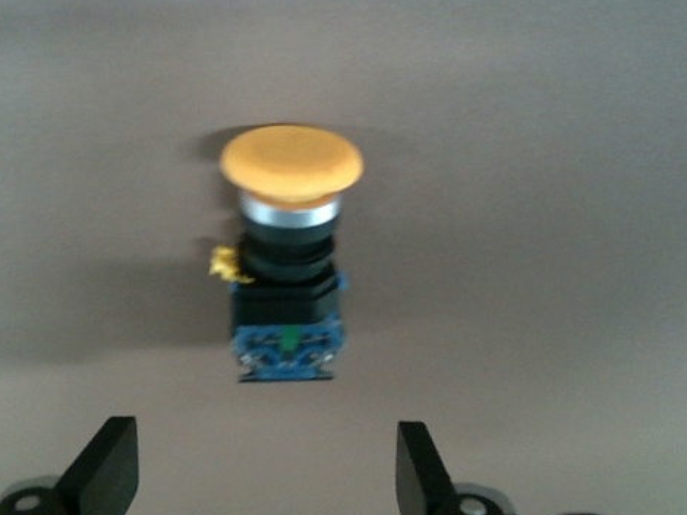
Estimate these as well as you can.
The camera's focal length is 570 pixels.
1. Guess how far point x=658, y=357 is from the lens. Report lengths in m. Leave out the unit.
0.249
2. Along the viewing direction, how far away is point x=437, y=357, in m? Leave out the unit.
0.230
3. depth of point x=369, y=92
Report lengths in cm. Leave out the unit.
17.2
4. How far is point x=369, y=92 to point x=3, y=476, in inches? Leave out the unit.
8.5
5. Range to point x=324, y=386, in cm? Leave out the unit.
23.0
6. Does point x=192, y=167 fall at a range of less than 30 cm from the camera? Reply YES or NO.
YES
